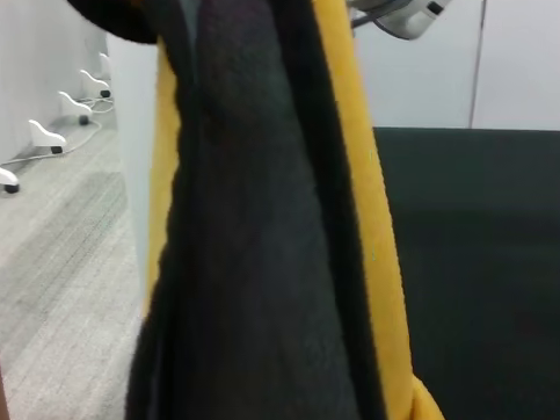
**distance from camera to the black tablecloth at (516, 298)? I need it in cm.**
46.2 centimeters

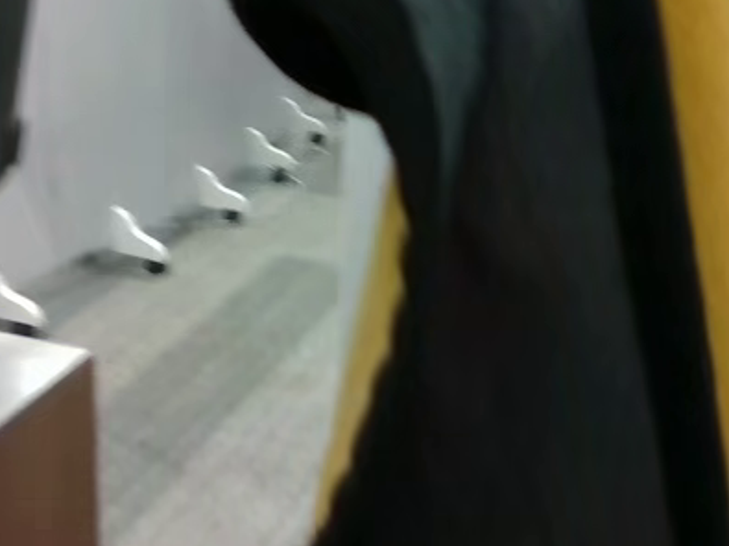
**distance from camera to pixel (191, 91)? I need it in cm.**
297.2 centimeters

